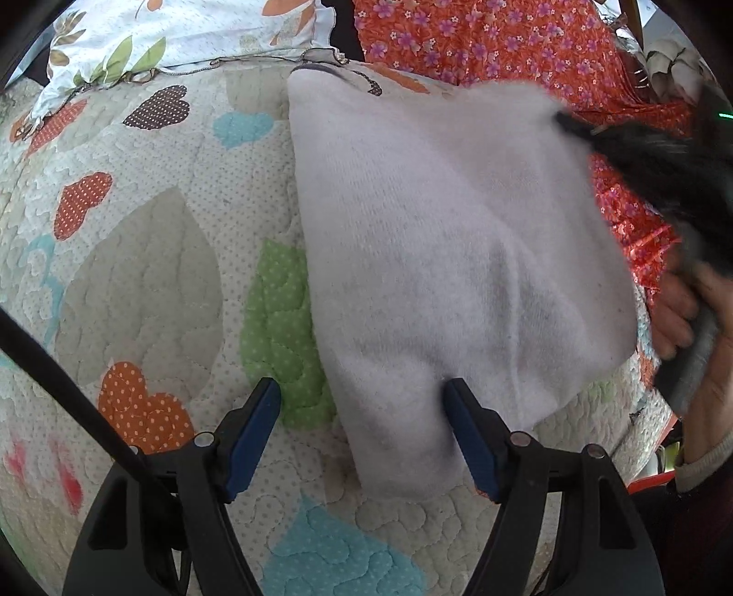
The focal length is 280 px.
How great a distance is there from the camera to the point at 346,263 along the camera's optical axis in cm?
11.2

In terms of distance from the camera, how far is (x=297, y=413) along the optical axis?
118 mm

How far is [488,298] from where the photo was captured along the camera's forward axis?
4.82 inches

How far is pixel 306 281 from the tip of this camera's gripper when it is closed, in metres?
0.058

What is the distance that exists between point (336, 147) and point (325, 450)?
14.9 cm

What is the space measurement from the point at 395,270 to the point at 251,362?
2.99 inches

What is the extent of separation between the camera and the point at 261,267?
14.0 centimetres

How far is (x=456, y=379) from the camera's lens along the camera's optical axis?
0.356ft

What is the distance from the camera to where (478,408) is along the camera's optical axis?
90mm

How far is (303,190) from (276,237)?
3.1 cm

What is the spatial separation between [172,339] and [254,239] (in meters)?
0.070

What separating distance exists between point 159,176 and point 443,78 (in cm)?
50.5

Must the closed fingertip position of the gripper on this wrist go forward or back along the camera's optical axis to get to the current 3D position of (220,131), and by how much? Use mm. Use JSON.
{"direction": "forward", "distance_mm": 40}

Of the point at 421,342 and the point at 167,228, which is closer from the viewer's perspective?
the point at 421,342

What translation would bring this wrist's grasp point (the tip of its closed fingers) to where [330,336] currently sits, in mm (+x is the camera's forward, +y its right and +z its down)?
(-23, -12, -23)

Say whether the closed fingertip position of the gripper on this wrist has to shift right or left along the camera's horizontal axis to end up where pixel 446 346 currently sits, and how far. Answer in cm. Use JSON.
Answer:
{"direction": "right", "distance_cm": 3.5}

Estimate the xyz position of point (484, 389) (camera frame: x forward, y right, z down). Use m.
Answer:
(0.118, 0.056, 0.038)

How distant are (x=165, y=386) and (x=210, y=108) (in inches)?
9.09

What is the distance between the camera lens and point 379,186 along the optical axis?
0.120 metres

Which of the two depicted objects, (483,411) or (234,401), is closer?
(483,411)

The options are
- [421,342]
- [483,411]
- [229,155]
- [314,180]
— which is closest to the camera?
[483,411]

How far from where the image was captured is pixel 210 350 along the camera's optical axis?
0.380 feet

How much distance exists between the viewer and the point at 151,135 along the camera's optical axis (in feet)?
0.493

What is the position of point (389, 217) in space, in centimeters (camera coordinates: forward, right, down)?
(11.5, 1.1, -3.8)

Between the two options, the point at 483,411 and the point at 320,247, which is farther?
the point at 320,247

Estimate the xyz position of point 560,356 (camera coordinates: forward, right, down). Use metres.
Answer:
(0.127, 0.111, 0.028)

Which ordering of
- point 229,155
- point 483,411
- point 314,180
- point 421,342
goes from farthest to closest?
point 229,155 > point 314,180 > point 421,342 > point 483,411
